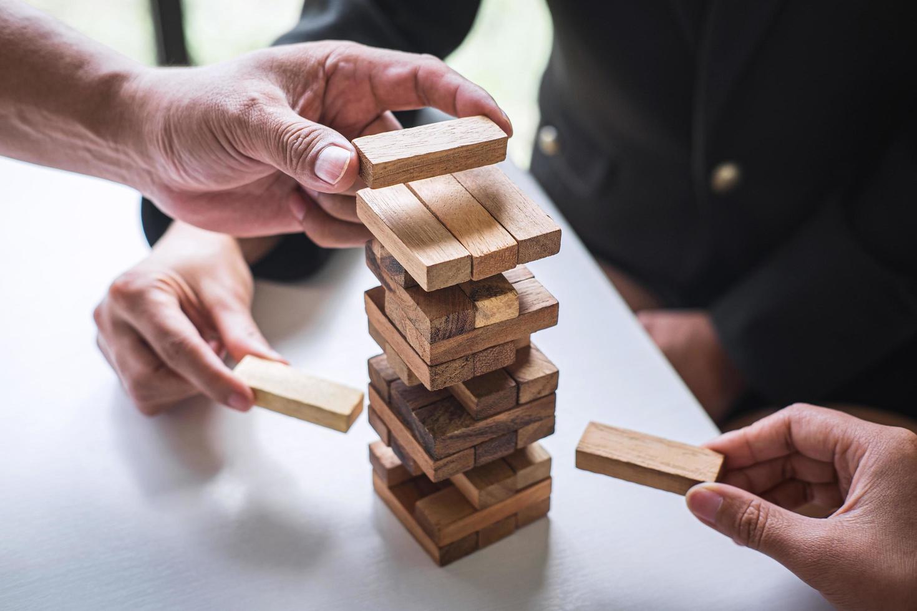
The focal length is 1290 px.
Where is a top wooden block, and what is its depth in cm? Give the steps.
Location: (430, 151)
Endpoints: (360, 162), (507, 136)
Size in the image = √((507 − 360)² + (162 − 136)²) = 149 px
Actual size ≈ 6.3 cm
Distance = focal length × actual size / size in the image = 1290 × 6.3 / 149 = 54.5 cm
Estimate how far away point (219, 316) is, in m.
0.700
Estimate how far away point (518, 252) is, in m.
0.540
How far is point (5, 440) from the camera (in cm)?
66.4
